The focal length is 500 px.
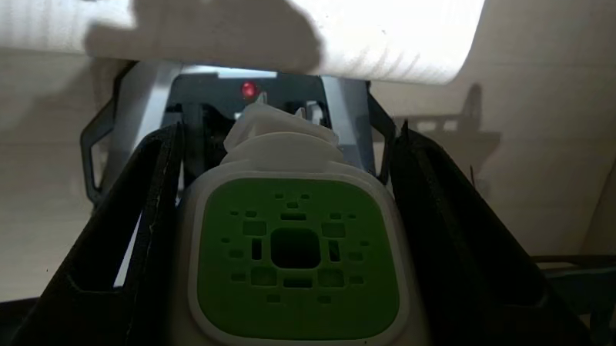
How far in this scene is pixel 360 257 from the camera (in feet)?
0.30

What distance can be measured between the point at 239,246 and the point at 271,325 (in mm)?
16

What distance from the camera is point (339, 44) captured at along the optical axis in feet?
1.12

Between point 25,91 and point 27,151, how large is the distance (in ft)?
0.44

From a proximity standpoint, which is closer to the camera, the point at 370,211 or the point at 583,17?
the point at 370,211

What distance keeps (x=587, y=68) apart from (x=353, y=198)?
1.29 meters

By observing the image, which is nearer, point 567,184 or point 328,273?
point 328,273

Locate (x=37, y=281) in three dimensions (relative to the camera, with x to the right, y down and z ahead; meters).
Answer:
(-0.654, 0.265, 1.140)

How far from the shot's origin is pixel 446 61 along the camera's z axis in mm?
365

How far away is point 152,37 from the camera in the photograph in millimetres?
310

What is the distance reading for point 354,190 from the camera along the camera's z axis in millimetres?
102

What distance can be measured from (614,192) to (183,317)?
149.5 centimetres

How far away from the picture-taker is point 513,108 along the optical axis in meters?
1.22

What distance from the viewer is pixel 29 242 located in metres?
1.11

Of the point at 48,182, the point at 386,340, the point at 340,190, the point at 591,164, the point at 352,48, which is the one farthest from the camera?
the point at 591,164

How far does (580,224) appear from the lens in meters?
1.41

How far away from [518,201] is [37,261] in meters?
1.20

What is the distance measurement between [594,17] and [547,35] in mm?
104

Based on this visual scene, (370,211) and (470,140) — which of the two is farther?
(470,140)

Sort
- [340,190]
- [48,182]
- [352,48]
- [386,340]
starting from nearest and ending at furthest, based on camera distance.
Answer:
[386,340] → [340,190] → [352,48] → [48,182]

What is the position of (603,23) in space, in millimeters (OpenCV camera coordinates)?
(639, -329, 1166)

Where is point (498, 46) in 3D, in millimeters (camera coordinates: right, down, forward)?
(415, -281, 1154)

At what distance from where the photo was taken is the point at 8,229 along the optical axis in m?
1.09
